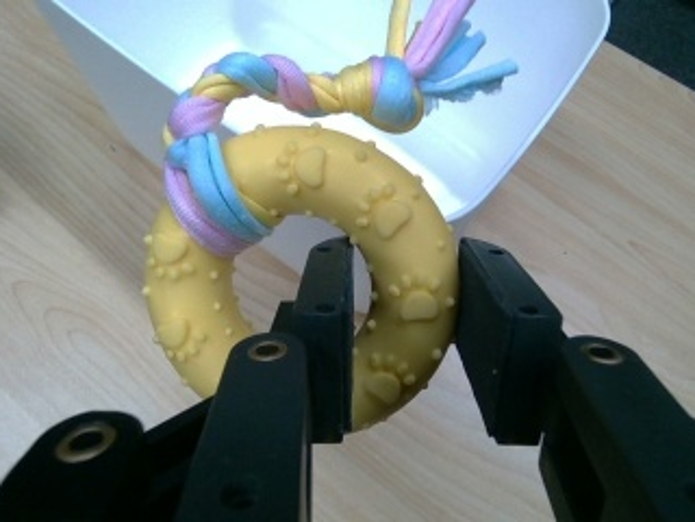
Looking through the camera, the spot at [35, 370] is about 11.4 in away.
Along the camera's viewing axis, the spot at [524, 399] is 3.0 in out.
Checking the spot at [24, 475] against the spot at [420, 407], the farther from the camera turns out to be the spot at [420, 407].
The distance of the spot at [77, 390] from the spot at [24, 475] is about 10.6 in.
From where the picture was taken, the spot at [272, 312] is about 12.1 in away.
